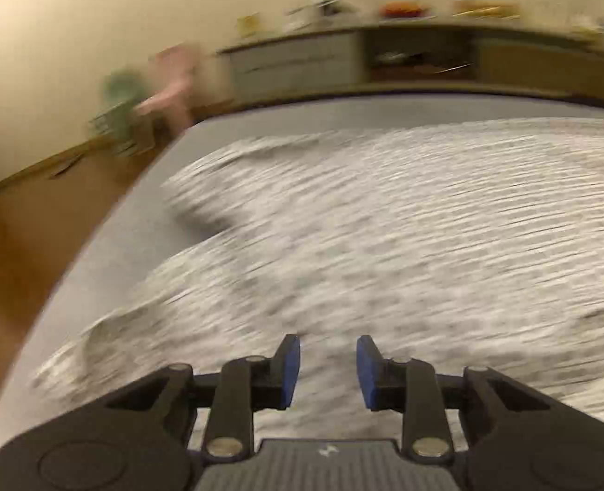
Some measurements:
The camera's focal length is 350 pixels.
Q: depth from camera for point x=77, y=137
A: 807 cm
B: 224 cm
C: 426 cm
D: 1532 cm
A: B: 224 cm
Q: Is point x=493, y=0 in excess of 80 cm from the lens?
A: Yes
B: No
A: A: Yes
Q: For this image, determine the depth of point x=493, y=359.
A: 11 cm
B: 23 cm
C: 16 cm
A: C: 16 cm
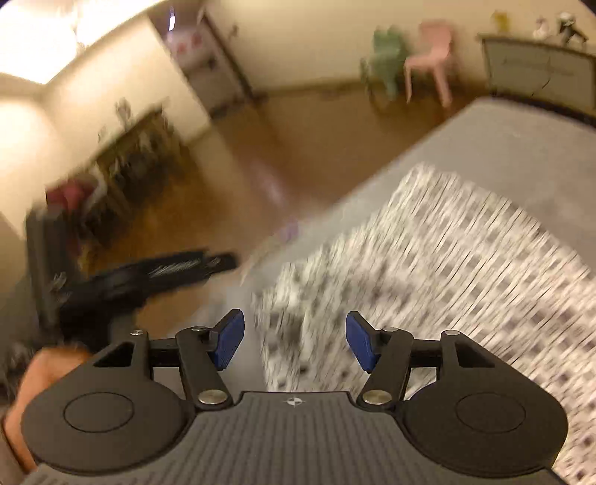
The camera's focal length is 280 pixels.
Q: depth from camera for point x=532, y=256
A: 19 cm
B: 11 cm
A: A: 19 cm
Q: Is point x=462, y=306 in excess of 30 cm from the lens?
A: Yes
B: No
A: B: No
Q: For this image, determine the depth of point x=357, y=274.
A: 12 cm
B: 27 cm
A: B: 27 cm
